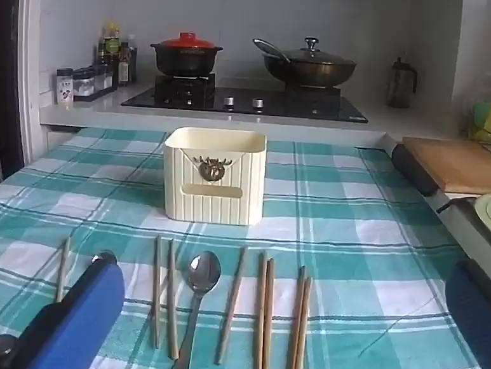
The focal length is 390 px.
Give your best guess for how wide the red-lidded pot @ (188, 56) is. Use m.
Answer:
About 0.205 m across.
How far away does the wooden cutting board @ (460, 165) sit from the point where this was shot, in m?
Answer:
Depth: 0.754 m.
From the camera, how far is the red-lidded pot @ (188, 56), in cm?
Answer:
Maybe 123.5 cm.
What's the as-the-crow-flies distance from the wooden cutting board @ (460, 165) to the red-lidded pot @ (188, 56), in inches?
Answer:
About 35.3 in, straight-line.
